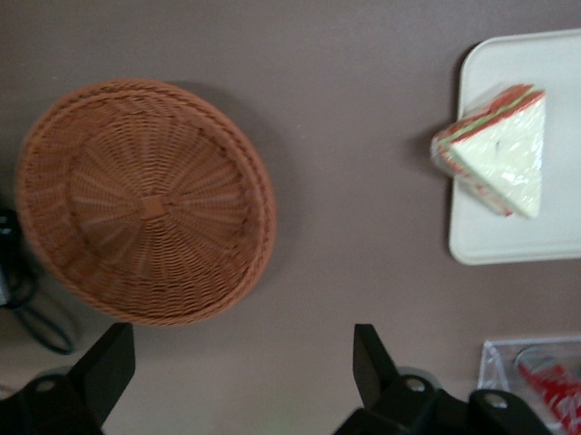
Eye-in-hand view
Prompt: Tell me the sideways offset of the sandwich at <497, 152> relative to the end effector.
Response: 0.249 m right, approximately.

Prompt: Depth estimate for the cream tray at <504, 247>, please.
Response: About 0.470 m.

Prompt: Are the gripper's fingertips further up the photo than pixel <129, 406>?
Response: Yes.

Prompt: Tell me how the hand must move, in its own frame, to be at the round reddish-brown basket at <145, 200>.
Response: Travel 0.144 m left, 0.013 m up and 0.301 m forward.

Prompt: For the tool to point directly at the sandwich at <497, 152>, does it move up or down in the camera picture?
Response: Up, in its own frame.

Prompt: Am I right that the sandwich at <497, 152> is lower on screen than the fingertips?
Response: No.

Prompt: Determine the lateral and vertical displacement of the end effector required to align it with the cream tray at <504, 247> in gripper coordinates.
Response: The in-plane displacement from the gripper axis to the cream tray at <504, 247> amounts to 0.304 m right and 0.048 m down.

